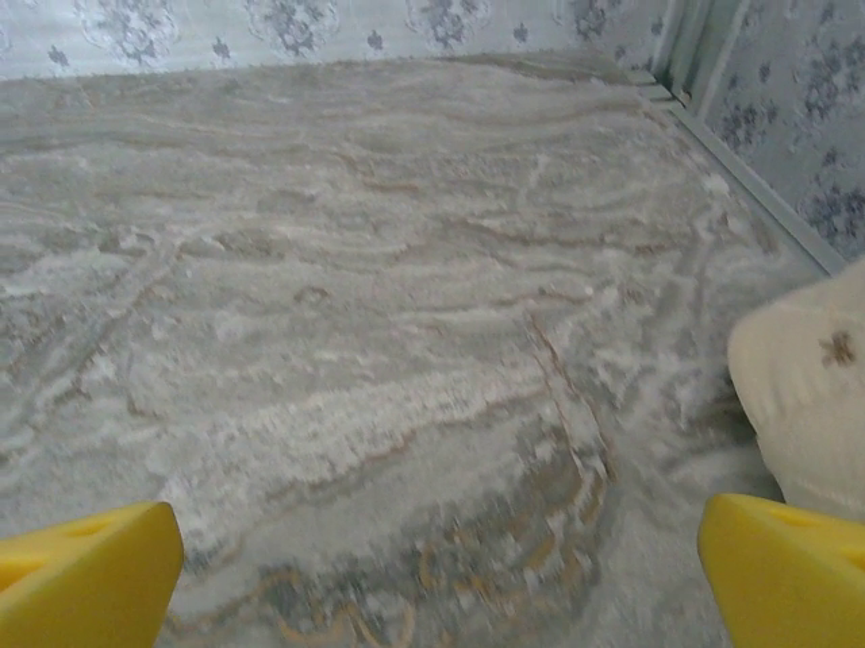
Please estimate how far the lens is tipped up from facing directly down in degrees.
43 deg
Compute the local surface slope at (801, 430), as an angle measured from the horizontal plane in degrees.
61 deg
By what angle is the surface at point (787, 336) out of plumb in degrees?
40 deg
